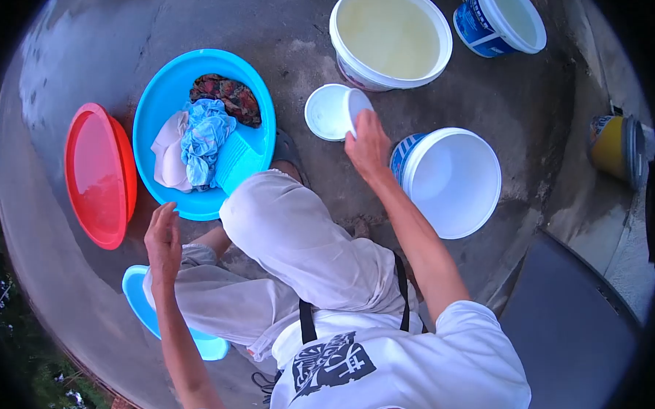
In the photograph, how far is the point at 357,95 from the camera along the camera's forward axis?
0.449 m

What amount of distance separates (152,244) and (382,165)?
430 millimetres

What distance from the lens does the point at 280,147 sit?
0.660 meters

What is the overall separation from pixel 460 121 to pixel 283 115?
0.581m

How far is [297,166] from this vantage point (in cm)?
69.0

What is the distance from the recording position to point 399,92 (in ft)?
2.028

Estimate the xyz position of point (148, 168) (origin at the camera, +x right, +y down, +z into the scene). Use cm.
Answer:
(-56.4, -11.9, 53.9)

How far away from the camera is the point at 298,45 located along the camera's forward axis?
0.560m

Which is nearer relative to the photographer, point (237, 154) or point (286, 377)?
point (286, 377)

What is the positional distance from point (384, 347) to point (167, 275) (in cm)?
33.6

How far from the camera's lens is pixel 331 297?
1.198 ft

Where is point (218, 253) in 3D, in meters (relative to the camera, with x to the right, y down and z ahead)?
(-0.287, 0.127, 0.534)

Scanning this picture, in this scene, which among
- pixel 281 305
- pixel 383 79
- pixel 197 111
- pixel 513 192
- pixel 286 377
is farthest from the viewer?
pixel 513 192

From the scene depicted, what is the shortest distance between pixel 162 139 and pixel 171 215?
0.417 meters

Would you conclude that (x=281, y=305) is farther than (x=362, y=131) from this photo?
Yes

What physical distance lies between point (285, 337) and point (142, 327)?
3.594 ft

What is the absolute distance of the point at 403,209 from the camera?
376mm

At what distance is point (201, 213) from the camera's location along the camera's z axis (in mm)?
567

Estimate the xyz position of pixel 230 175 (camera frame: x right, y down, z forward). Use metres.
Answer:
(-0.268, -0.083, 0.583)

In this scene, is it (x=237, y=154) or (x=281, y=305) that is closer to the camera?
(x=281, y=305)

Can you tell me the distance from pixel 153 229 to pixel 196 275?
0.153 metres

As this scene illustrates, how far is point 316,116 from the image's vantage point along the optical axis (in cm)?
60.1

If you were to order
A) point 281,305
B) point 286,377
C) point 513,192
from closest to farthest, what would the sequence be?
point 286,377 → point 281,305 → point 513,192
